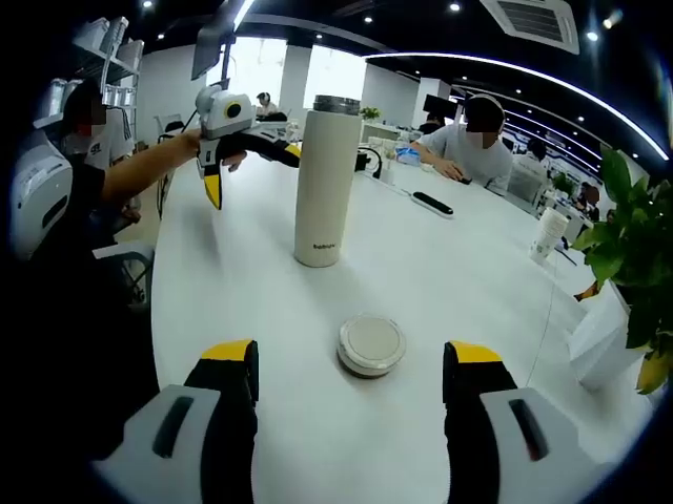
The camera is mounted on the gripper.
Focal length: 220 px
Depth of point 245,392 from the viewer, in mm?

Approximately 61 mm.

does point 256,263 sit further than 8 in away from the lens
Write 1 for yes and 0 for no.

1

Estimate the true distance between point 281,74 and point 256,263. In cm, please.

That's roughly 487.2 cm.

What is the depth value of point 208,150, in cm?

It's about 24.4 cm away.

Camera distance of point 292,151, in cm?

Looks like 29.7 cm.

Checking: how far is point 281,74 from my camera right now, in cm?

Point 281,74 sits about 341.6 cm away.

